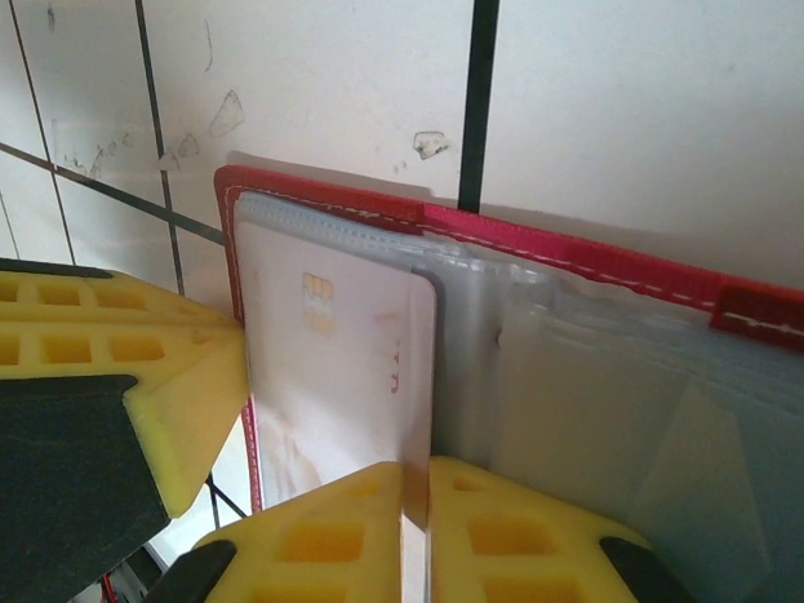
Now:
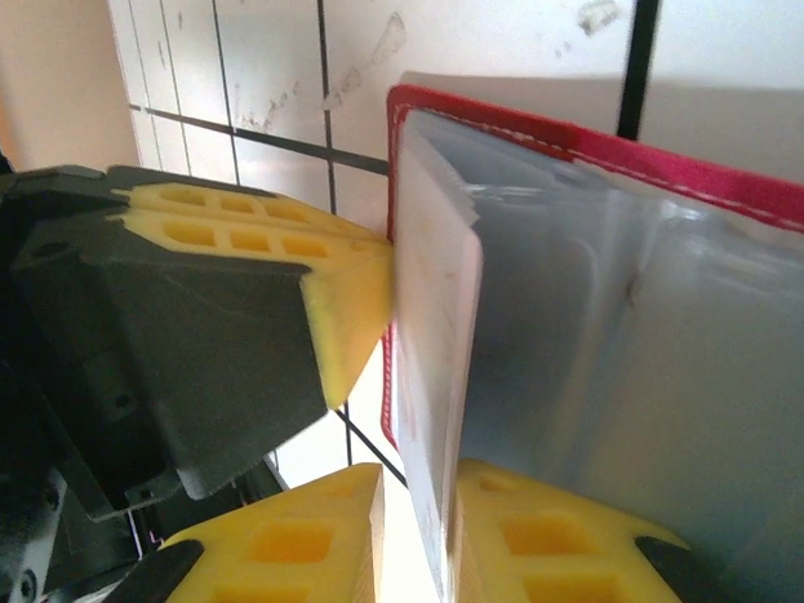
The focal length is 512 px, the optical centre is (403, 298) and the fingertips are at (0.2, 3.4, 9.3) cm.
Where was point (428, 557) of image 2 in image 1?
out of view
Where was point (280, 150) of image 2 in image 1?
[113, 201]
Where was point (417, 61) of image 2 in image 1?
[256, 143]
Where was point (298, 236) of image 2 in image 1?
[130, 334]
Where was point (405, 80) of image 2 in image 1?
[237, 162]
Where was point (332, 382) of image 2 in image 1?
[172, 492]
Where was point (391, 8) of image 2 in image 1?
[227, 84]
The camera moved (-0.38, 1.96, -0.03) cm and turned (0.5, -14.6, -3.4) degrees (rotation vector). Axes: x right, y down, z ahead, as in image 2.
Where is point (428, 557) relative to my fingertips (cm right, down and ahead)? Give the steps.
Match in image 1: out of view, so can't triangulate
Depth by eye ≈ 10.1 cm
Right of the camera = (x - centre x) × depth / focal length = (428 - 403) × 10.1 / 512 = 0.5 cm
Down from the camera = (y - centre y) × depth / focal length = (557 - 298) × 10.1 / 512 = 5.1 cm
Offset = (right, down, depth) - fingertips = (0.5, 5.1, 10.1) - (0.2, 3.4, 9.3) = (0.3, 1.7, 0.8) cm
Would the fingertips close on that exact spot? no
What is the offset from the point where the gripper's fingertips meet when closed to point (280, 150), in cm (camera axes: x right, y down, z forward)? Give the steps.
Match in image 1: (113, 201)
Lens distortion: small
Without the rotation = (113, 201) rotated by (-0.5, 14.6, 3.4) degrees = (272, 203)
Shift in y = 203 - 150 = 53 px
Pixels from centre = 203 - 298 = -95 px
Depth = (focal length × move down - pixels from centre × move ahead) / shift = (512 × 1.96 - (-95) × (-0.03)) / 53 = (1003.52 - 2.85) / 53 = 1000.67 / 53 = 18.9 cm
Right of the camera = (x - centre x) × depth / focal length = (280 - 403) × 18.9 / 512 = -4.5 cm
Down from the camera = (y - centre y) × depth / focal length = (150 - 298) × 18.9 / 512 = -5.5 cm
Offset = (right, down, depth) - fingertips = (-4.5, -5.5, 18.9) - (0.2, 3.4, 9.3) = (-4.7, -8.9, 9.6) cm
Would the fingertips close on that exact spot? no
